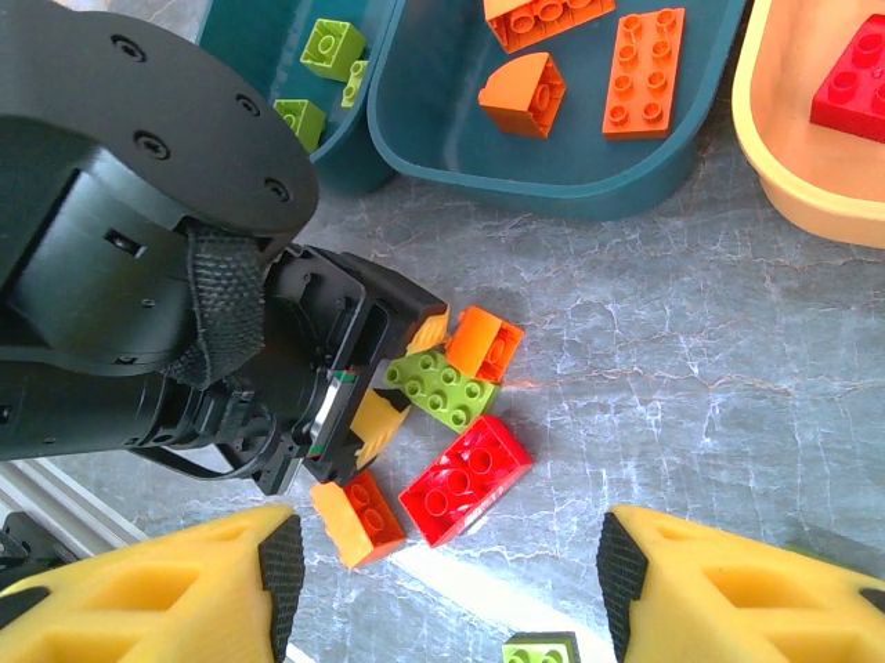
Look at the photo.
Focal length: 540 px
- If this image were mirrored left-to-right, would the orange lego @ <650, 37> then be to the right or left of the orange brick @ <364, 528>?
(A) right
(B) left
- B
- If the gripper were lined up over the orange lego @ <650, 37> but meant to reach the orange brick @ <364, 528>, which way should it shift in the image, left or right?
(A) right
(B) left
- B
